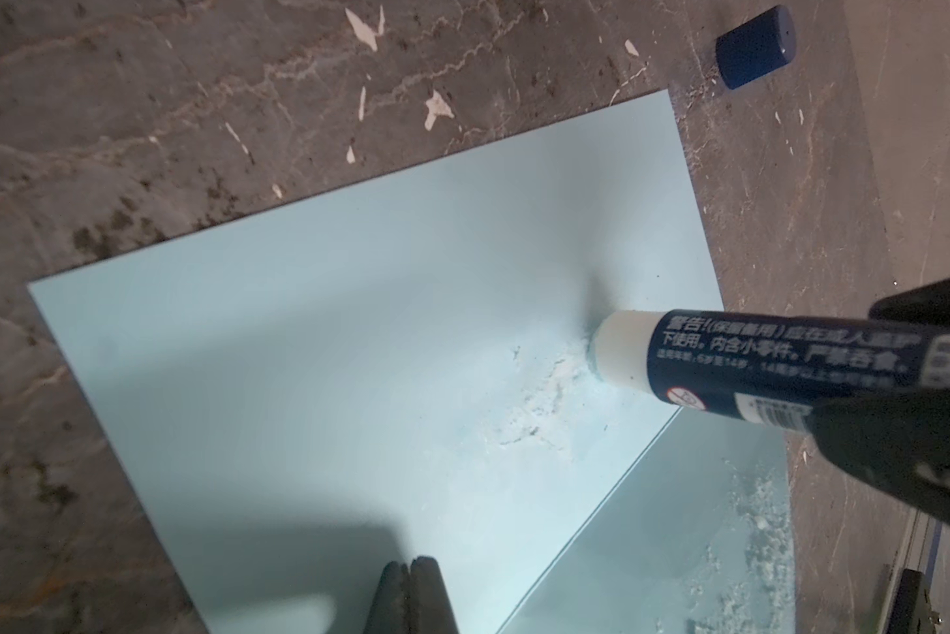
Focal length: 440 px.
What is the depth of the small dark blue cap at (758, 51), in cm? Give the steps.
Physical size ~ 2.5 cm
Edges: (744, 22), (769, 71)
Size in pixels = sqrt((769 - 744)**2 + (71 - 22)**2) = 55 px
Depth = focal length * physical size / size in pixels = 440 * 2.5 / 55 = 20.0 cm
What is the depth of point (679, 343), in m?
0.114
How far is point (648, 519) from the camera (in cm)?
14.8
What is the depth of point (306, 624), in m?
0.086
